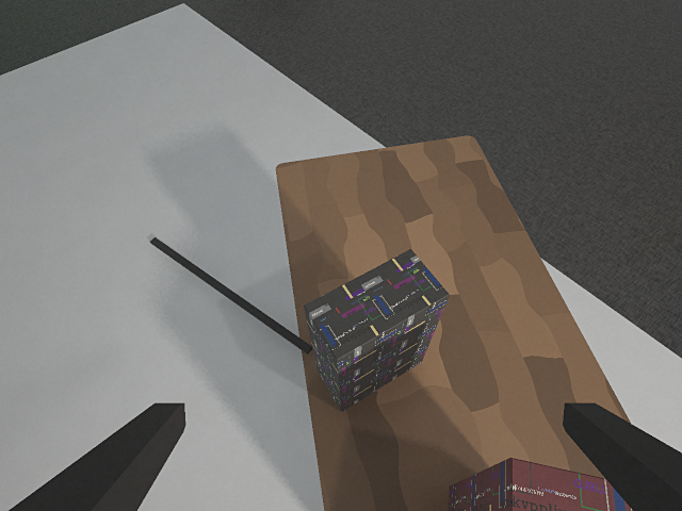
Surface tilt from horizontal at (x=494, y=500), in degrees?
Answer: 90
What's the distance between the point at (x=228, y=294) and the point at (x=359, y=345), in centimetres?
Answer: 26.3
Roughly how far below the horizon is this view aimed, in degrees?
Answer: 56
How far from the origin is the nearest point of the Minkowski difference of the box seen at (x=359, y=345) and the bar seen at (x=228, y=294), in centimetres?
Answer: 2.2
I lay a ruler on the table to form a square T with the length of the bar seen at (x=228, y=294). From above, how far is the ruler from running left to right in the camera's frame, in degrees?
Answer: 53
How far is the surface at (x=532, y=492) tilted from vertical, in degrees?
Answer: 90
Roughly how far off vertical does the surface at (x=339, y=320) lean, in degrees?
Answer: 90
